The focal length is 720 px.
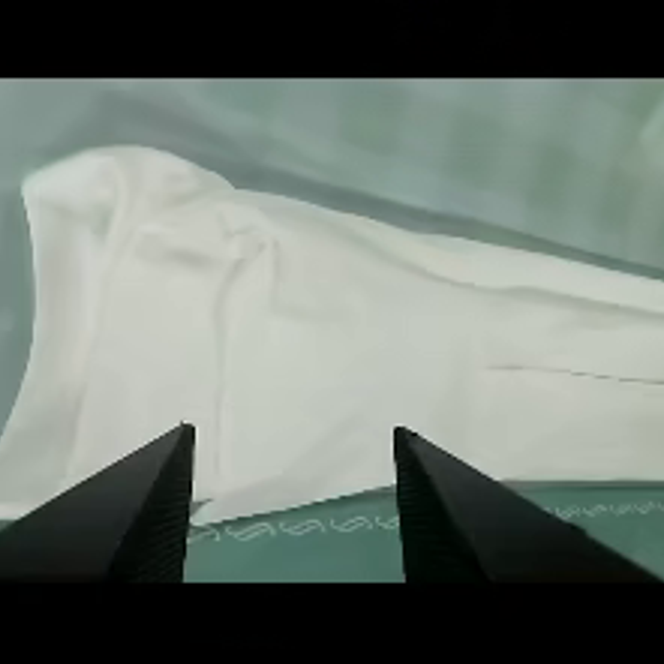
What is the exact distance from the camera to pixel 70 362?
322mm

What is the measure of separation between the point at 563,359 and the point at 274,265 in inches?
9.62

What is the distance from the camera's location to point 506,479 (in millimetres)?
497

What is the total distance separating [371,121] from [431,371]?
153 mm

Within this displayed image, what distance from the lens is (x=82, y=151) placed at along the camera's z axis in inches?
12.23

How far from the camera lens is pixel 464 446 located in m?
0.470

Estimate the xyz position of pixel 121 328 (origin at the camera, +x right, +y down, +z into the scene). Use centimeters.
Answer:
(-9.8, -0.1, 33.3)

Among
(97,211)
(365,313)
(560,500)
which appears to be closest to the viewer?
(97,211)

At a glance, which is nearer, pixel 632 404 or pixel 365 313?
pixel 365 313

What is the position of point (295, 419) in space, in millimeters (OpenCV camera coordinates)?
(-20, 48, 394)

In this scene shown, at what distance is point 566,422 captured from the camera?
20.66 inches

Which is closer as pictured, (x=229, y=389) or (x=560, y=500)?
(x=229, y=389)

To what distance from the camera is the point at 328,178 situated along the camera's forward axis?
1.258ft

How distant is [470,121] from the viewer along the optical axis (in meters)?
0.433

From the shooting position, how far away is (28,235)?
30.3 cm

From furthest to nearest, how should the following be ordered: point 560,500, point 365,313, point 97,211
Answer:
point 560,500 > point 365,313 > point 97,211

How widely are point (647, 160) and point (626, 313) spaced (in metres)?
0.112

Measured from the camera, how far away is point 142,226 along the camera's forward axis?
0.330 m

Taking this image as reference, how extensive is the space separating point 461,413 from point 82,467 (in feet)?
0.786

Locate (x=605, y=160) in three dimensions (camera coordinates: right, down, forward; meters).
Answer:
(0.189, -0.119, 0.509)

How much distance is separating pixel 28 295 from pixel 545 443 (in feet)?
1.188

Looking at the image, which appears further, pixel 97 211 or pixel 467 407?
pixel 467 407

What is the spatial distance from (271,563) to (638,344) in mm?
335
